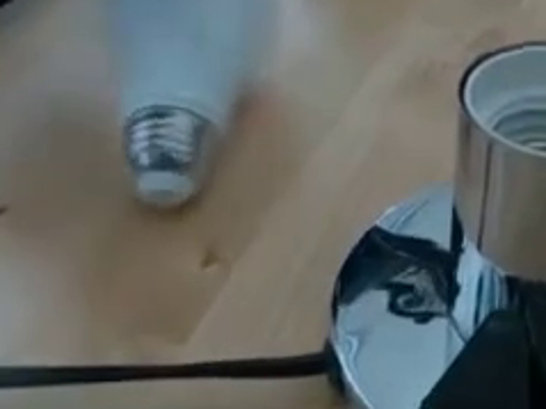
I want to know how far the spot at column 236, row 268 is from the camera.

around 8.6 inches

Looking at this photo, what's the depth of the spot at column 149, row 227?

around 9.4 inches

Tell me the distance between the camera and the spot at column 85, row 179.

around 10.2 inches

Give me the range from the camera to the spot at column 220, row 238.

around 9.0 inches

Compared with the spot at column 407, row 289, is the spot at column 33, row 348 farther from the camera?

yes

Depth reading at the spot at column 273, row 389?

around 7.4 inches

